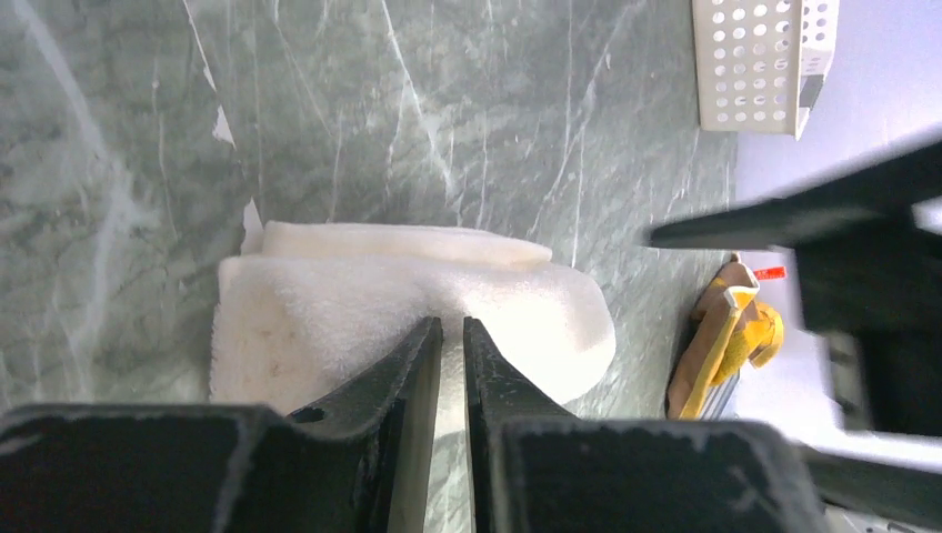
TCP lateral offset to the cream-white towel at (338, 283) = left 3.1 centimetres
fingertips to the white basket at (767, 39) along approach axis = 30.9 centimetres
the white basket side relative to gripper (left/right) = right
